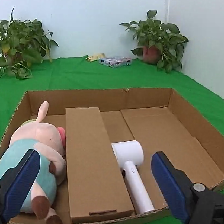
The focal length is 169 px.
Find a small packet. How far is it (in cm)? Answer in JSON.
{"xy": [116, 61], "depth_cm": 100.3}
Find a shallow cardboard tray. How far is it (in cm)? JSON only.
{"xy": [206, 124], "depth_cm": 35.7}
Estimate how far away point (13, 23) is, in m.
0.905
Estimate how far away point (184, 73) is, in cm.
102.7
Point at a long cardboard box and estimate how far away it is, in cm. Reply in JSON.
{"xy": [91, 162], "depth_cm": 25.6}
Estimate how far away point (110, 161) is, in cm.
26.1
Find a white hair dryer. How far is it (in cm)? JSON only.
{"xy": [132, 168], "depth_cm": 27.8}
